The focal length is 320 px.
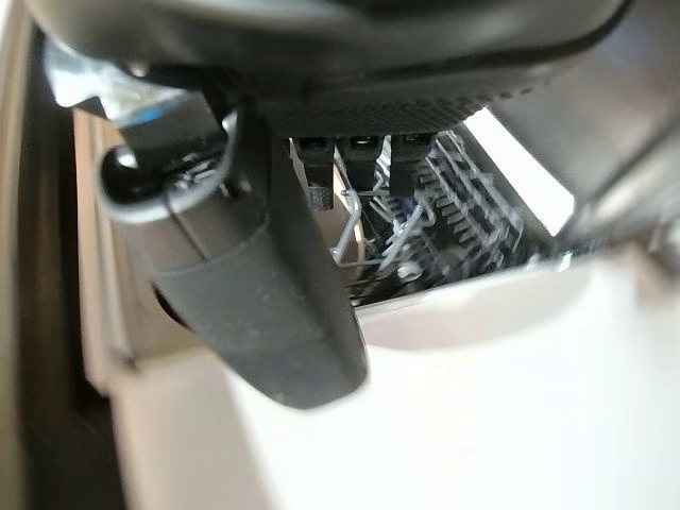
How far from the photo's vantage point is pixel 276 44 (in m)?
0.04

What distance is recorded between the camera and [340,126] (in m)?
0.07

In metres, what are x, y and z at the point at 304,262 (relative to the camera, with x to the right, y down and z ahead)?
(-0.007, 0.000, 0.061)

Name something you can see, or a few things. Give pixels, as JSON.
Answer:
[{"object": "wire basket", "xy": [447, 211]}]

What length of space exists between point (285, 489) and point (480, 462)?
0.10 metres

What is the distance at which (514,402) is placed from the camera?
181 millimetres

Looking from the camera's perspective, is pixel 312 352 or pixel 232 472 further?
pixel 232 472

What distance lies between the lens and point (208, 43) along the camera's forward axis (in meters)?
0.04

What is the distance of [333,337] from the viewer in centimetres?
7.2

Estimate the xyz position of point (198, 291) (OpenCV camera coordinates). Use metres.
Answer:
(-0.025, 0.005, 0.057)

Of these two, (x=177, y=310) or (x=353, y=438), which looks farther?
(x=353, y=438)

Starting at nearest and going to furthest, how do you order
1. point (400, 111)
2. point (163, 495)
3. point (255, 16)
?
point (255, 16) → point (400, 111) → point (163, 495)

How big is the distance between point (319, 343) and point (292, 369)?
0.01m

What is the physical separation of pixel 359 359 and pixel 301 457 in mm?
93

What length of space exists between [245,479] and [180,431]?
3.8 centimetres

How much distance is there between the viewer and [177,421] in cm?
15.4

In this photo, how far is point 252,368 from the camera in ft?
0.24

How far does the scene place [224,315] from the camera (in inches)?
2.40
